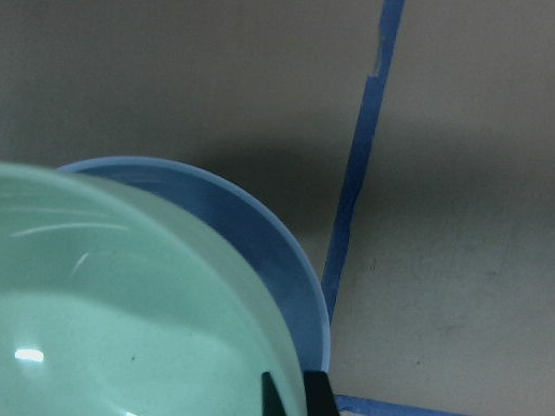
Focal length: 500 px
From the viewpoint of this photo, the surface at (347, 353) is 0.270 m away.
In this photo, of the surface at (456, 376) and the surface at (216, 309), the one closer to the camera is the surface at (216, 309).
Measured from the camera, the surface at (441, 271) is 0.267 m away.
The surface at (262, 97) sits 0.245 m from the camera.
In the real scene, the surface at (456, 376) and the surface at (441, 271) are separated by 0.062 m, point to point.
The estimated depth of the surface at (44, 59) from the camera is 0.233 m.
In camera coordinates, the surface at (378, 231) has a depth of 0.261 m.
